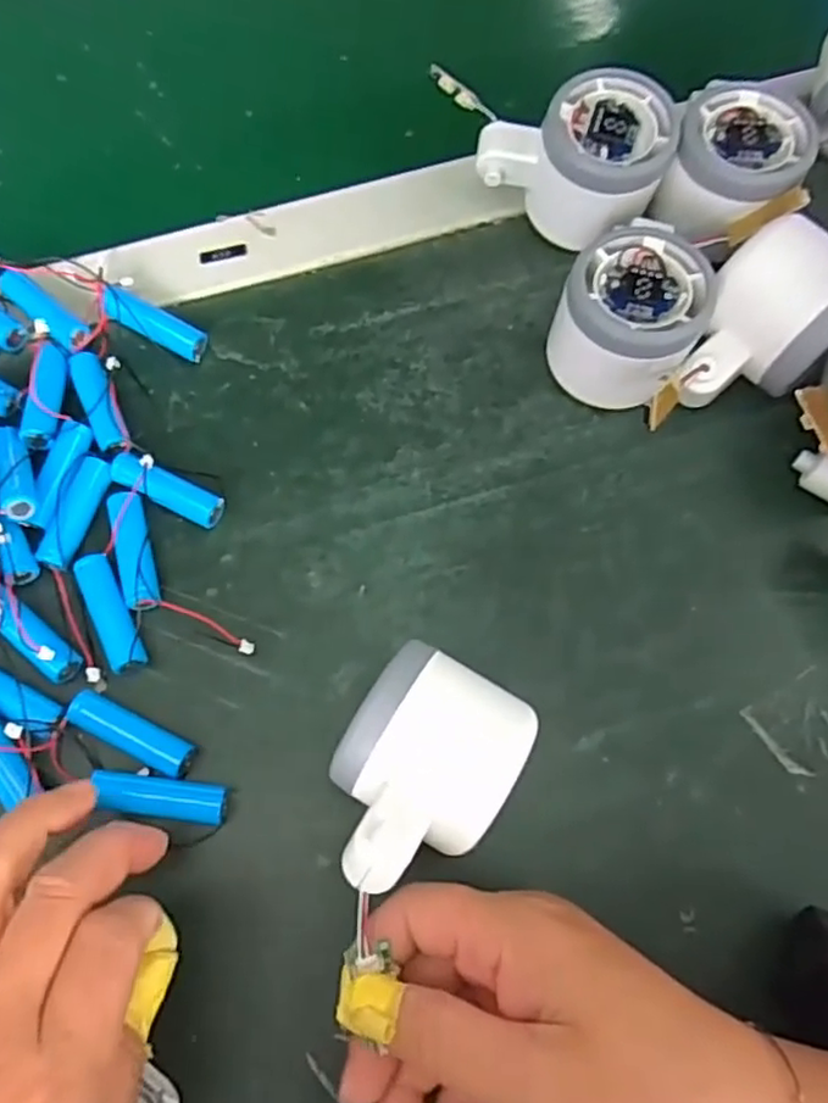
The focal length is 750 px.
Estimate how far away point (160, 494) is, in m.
0.314
